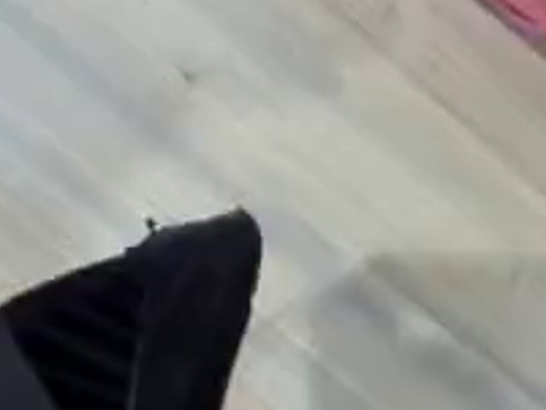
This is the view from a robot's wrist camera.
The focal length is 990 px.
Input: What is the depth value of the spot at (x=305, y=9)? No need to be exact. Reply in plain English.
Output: From the lens, the spot at (x=305, y=9) is about 534 mm away.
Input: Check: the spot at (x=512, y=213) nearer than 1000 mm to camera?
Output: Yes
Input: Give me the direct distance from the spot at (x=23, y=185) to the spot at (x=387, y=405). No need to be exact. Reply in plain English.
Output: The distance from the spot at (x=23, y=185) to the spot at (x=387, y=405) is 220 mm.
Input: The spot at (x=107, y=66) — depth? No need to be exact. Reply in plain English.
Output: The camera's distance to the spot at (x=107, y=66) comes out to 543 mm.
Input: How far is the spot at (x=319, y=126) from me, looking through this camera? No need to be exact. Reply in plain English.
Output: The distance from the camera to the spot at (x=319, y=126) is 534 mm.
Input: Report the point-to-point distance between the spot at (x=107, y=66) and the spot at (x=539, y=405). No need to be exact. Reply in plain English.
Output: A straight line from the spot at (x=107, y=66) to the spot at (x=539, y=405) would be 291 mm long.
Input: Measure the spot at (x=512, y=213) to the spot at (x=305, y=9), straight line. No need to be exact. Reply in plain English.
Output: The spot at (x=512, y=213) and the spot at (x=305, y=9) are 156 mm apart.
